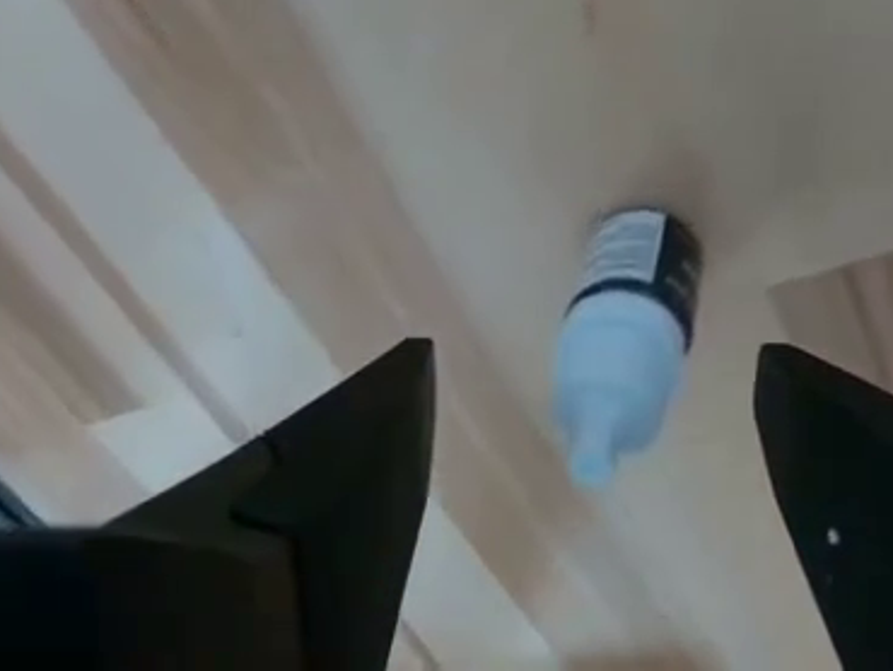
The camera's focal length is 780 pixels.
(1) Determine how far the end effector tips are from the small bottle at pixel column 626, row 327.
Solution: 1.1cm
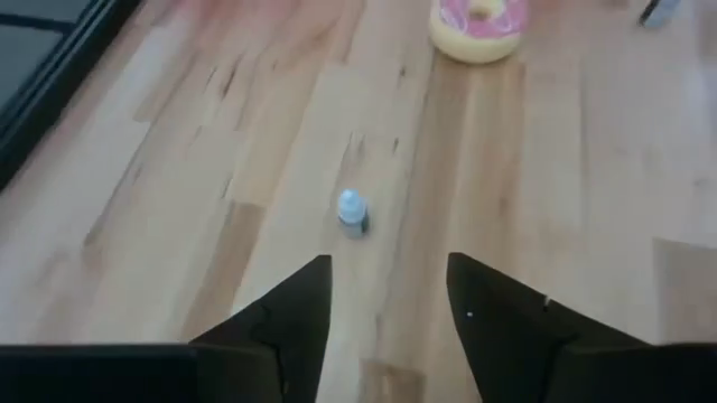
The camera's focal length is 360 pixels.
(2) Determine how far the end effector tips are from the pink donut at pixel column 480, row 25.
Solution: 27.2cm
